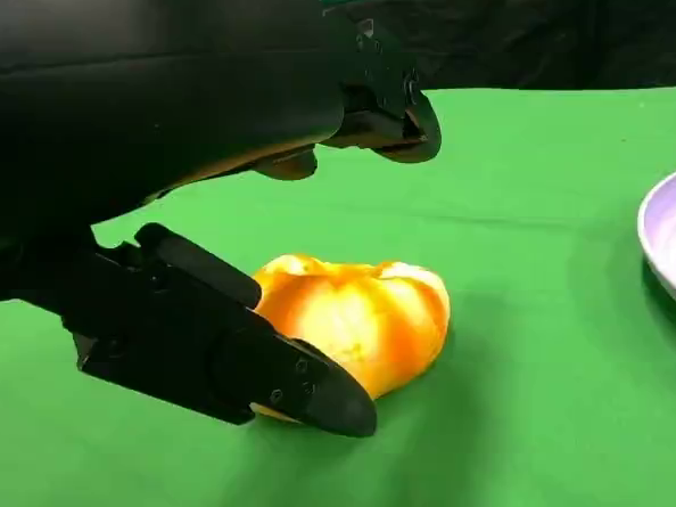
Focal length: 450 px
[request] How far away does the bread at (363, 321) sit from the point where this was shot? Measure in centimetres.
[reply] 16.9 cm
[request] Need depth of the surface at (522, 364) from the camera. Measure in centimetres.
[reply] 19.1 cm
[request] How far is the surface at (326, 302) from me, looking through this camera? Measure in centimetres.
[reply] 17.1 cm
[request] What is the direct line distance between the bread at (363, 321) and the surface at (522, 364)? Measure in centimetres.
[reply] 7.7 cm
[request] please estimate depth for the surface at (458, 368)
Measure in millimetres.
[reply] 197 mm
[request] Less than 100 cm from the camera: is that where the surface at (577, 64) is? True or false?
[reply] true
